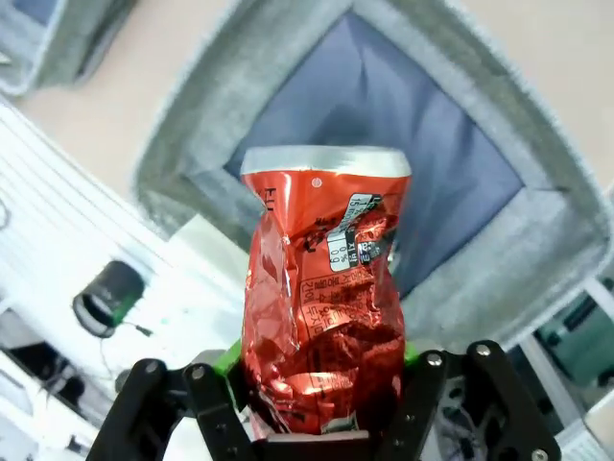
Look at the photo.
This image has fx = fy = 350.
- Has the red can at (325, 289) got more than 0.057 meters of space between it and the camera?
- Yes.
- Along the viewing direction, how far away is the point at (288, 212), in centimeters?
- Along the camera's viewing axis, the point at (288, 212) is 9.6 centimeters out.
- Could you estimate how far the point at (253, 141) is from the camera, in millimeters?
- From the viewpoint of this photo, the point at (253, 141) is 262 millimeters away.
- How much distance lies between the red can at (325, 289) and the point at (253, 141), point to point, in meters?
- The distance separating the red can at (325, 289) and the point at (253, 141) is roughly 0.191 meters.
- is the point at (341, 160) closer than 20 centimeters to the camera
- Yes.
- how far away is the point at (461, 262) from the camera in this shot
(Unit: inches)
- Relative to the camera, the point at (461, 262) sits at a depth of 11.4 inches.
